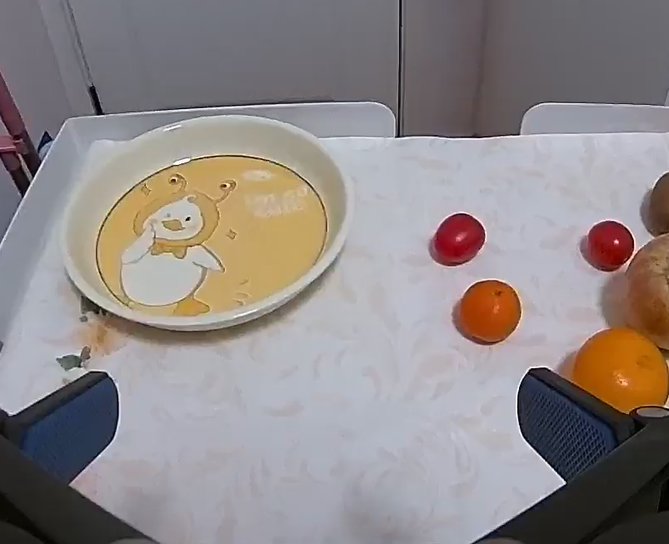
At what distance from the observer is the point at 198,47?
1356 millimetres

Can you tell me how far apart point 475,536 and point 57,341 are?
0.896ft

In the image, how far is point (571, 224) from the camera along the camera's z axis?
16.85 inches

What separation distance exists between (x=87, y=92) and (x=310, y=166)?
3.952ft

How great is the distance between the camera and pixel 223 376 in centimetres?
35.6

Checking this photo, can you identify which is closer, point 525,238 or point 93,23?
point 525,238

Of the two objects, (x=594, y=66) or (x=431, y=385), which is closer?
(x=431, y=385)

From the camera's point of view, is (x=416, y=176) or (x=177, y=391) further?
(x=416, y=176)

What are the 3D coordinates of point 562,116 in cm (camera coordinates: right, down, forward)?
(18.7, -12.5, 47.2)

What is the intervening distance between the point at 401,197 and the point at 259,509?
24.7 cm

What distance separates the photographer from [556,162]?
473mm

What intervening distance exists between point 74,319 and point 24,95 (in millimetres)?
1063

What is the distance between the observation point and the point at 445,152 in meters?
0.48

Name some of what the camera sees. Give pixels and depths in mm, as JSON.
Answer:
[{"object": "cartoon duck", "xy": [175, 258], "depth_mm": 411}, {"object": "worktop", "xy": [326, 449], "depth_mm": 324}]

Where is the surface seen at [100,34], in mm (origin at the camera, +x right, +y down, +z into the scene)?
(-552, -555, 1314)

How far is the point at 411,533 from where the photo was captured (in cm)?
29.1

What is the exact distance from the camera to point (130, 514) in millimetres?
299

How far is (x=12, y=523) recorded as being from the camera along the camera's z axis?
6.9 centimetres
